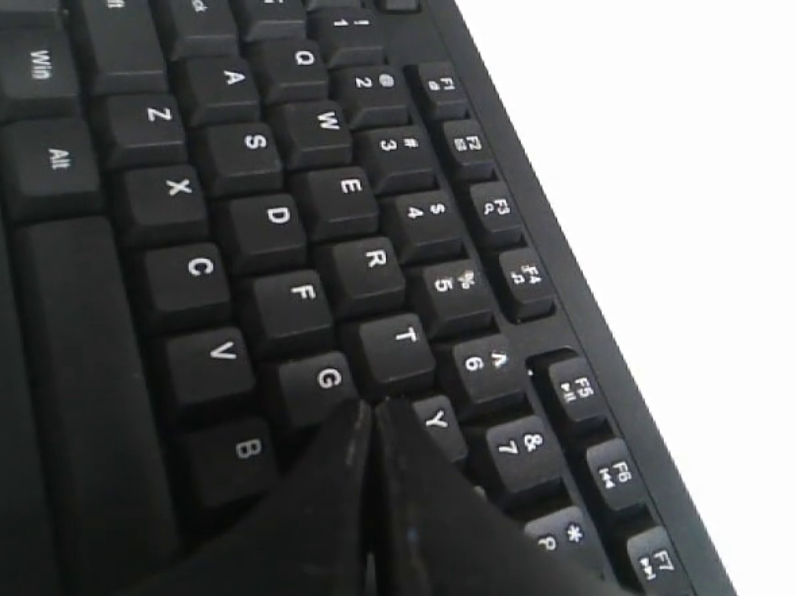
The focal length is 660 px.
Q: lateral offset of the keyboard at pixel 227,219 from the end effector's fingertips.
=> 3 centimeters to the left.
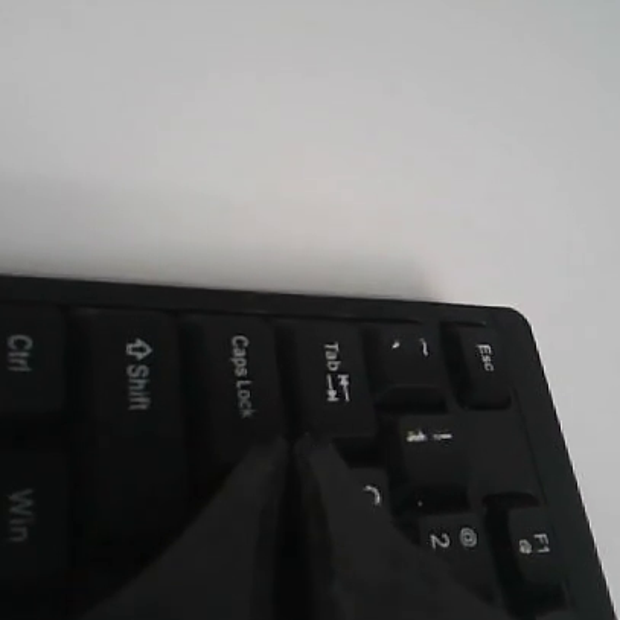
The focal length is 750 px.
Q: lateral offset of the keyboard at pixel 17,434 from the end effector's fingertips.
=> 4 centimeters to the left.
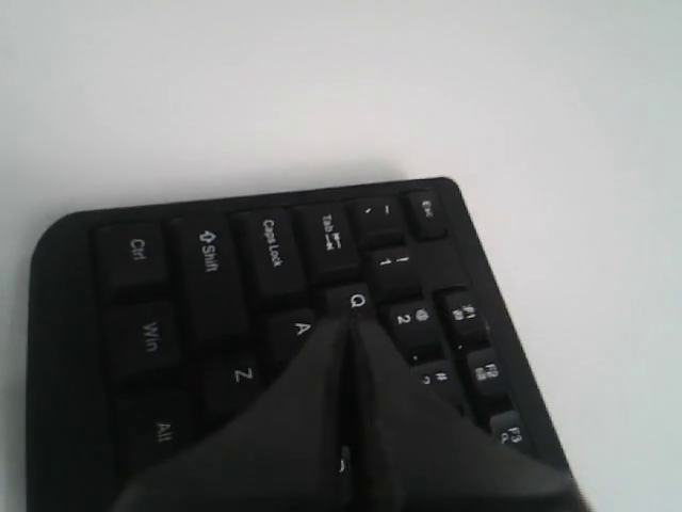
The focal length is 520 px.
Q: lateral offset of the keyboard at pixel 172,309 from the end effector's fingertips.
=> 5 centimeters to the left.
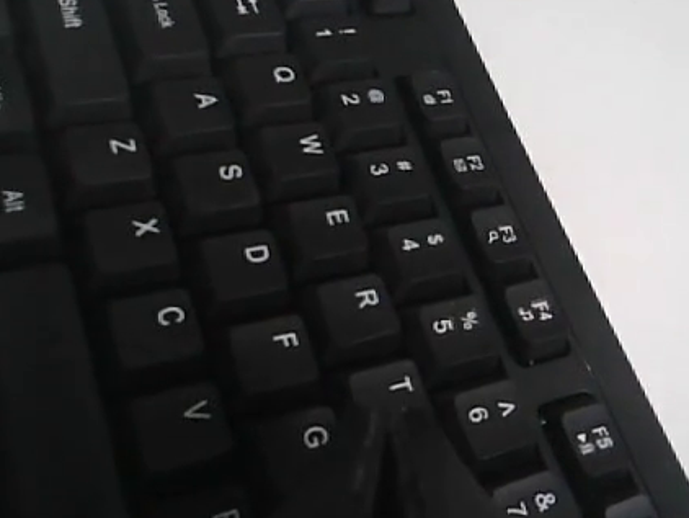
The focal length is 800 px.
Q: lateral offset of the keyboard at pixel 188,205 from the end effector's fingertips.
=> 4 centimeters to the left.
